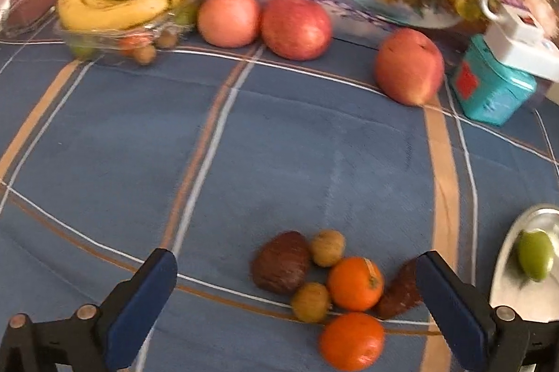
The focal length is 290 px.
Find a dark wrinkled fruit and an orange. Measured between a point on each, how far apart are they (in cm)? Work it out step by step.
Dark wrinkled fruit: pixel (282, 262), depth ≈ 16.0 cm
Orange: pixel (352, 342), depth ≈ 13.5 cm
Offset across the image ≈ 5.7 cm
Depth offset = 16.0 - 13.5 = 2.5 cm
Distance = √(offset across the image² + depth offset²) = √(5.7² + 2.5²) = 6.2 cm
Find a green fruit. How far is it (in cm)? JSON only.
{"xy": [530, 245], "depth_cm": 18.3}
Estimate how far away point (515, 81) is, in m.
0.224
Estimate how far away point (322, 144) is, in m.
0.234
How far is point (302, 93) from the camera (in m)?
0.263
